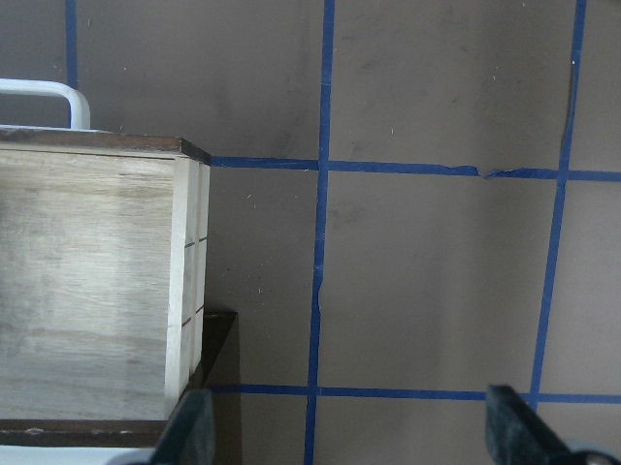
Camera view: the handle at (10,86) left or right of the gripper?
Left.

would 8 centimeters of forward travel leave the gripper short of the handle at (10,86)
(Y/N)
Y.

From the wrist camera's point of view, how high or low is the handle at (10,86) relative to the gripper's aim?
14.0 centimeters up.

